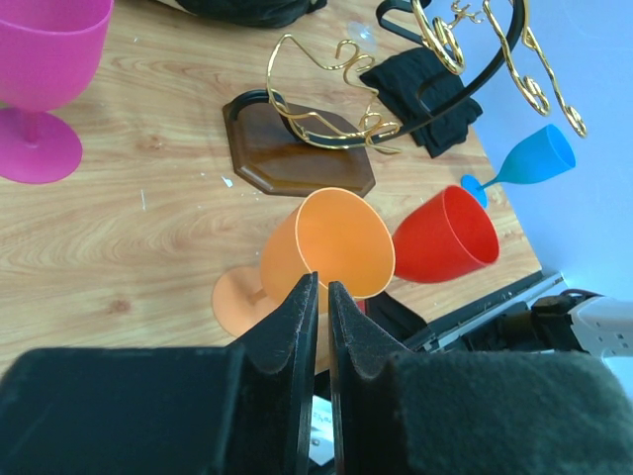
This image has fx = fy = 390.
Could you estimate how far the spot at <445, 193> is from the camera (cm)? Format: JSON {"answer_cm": 35.4}
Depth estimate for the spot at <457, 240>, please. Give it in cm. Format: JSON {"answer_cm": 31.6}
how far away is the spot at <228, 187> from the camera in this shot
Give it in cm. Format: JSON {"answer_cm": 42.4}
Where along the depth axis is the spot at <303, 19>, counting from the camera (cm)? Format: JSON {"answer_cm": 63.1}
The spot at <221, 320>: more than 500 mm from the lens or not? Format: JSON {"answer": false}
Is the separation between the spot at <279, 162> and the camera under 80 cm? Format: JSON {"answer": true}
